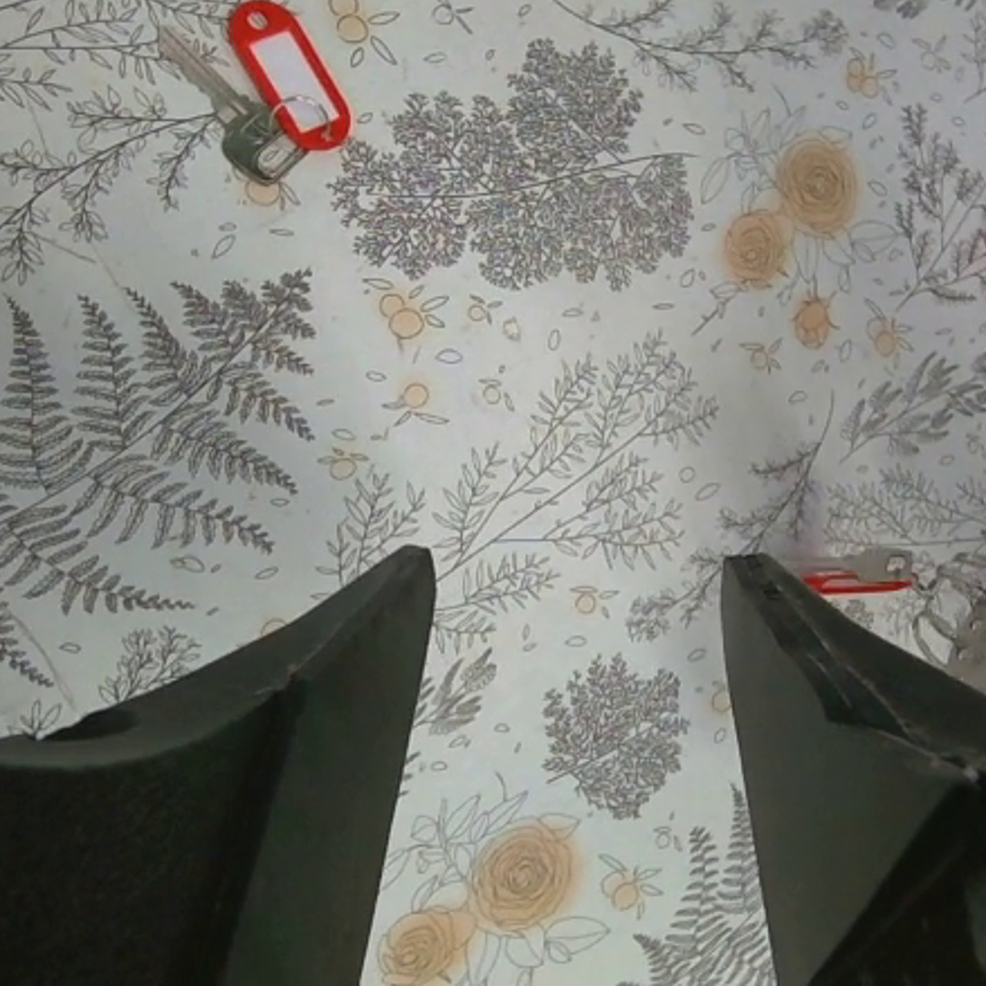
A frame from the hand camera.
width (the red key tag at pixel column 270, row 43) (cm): 2.1
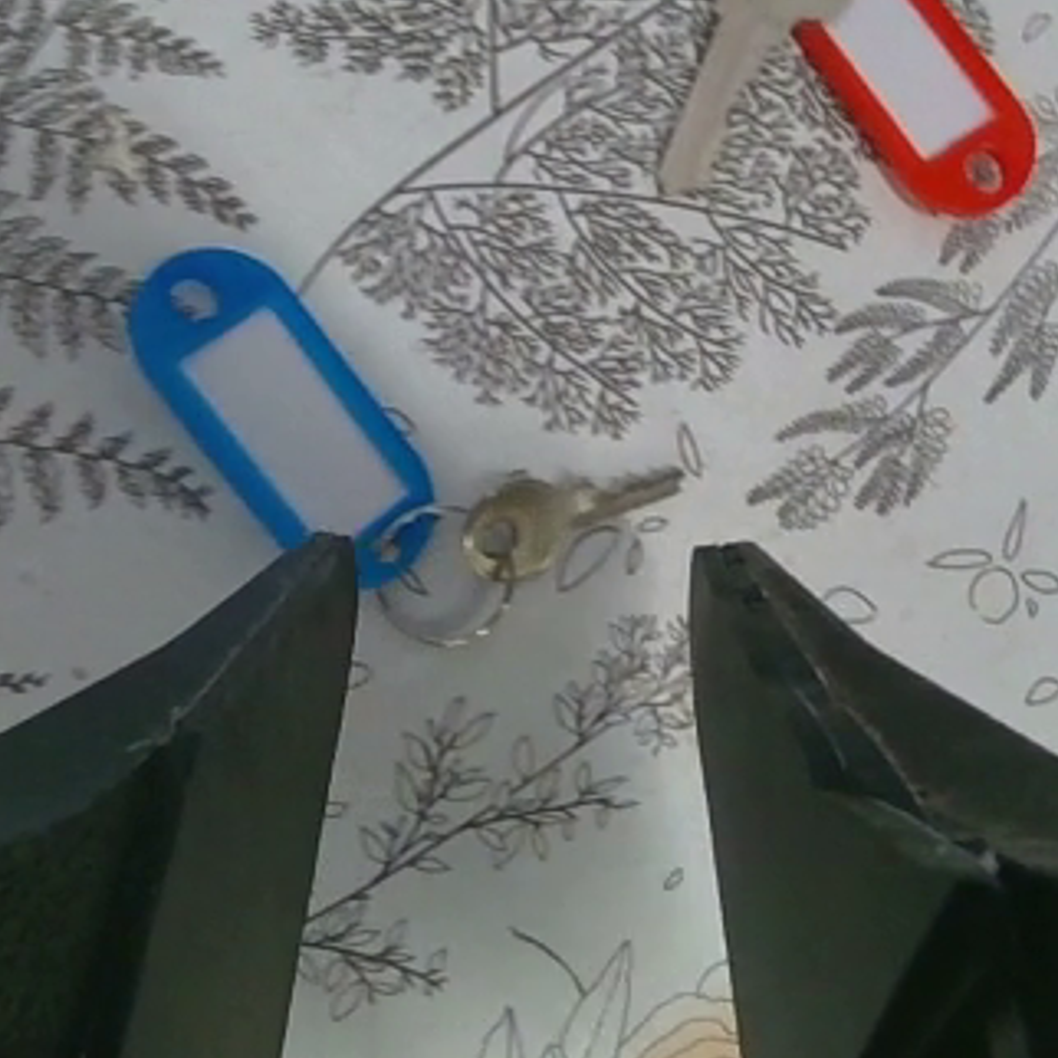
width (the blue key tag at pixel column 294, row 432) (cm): 2.1
